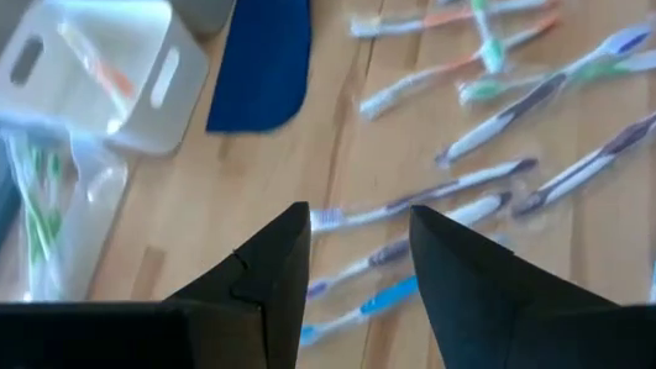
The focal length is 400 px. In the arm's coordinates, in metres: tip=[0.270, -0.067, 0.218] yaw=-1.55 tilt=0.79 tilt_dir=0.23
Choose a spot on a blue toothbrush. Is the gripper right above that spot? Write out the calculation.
Blue toothbrush: pixel (392, 295)
Where the gripper would land: (395, 289)
Offset right in the image ≈ -0.003 m
Offset up in the image ≈ -0.004 m
Image right, in the arm's axes = (cos(yaw), sin(yaw)) = (cos(-1.55), sin(-1.55)) = (0.021, -1.000)
Image up, in the arm's axes = (-sin(yaw), cos(yaw)) = (1.000, 0.021)
Move = offset right × image right + offset up × image up = -0.003 × (0.021, -1.000) + (-0.004) × (1.000, 0.021) = (-0.004, 0.003) m
Goal = tip + move = (0.270, -0.067) + (-0.004, 0.003) = (0.266, -0.064) m
Distance to move = √((-0.004)² + 0.003²) = 0.005 m
Lined up (within 0.02 m)? 0.005 < 0.02, so yes
